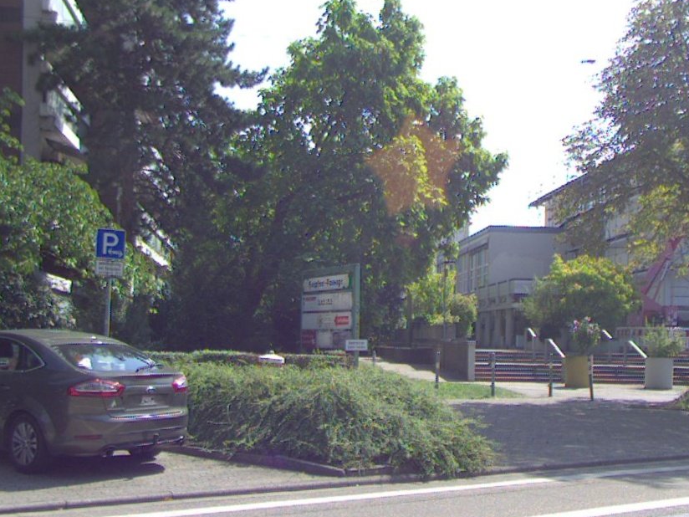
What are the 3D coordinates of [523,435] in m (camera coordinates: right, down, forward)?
(2.76, 2.61, 12.47)

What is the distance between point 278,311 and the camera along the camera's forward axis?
91.7 ft

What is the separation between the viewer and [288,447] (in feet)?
31.8

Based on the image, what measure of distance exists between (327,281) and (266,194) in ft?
26.9

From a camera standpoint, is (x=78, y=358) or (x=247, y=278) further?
(x=247, y=278)

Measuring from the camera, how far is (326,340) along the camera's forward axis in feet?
65.7

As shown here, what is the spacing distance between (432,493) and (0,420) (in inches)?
186

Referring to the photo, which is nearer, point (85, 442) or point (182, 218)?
point (85, 442)

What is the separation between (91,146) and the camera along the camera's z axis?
68.6 feet

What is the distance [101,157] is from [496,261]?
36848 millimetres

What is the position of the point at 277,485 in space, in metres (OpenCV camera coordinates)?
(-0.69, 2.25, 8.32)

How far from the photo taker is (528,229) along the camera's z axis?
5377cm

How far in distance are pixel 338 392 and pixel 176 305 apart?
44.4 ft

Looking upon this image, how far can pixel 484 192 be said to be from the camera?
27.1 m

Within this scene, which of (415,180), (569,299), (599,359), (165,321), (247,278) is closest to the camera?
(165,321)

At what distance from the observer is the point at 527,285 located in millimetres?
44568

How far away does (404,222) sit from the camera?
79.8 feet

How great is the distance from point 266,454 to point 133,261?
23.3 ft

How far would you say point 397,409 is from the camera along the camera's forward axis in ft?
33.0

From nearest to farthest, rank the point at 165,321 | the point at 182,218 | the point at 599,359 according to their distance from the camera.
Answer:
the point at 182,218 → the point at 165,321 → the point at 599,359

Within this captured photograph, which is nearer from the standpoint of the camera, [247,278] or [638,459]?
[638,459]

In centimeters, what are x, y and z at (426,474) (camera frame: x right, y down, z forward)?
(94, 239, 930)

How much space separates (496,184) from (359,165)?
5.49 metres
